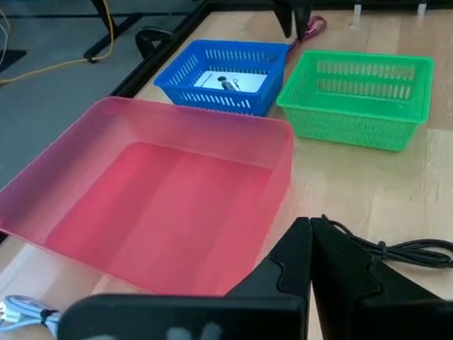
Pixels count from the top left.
### How broad is the pink bin in millimeters? Tell me briefly.
roughly 265 mm

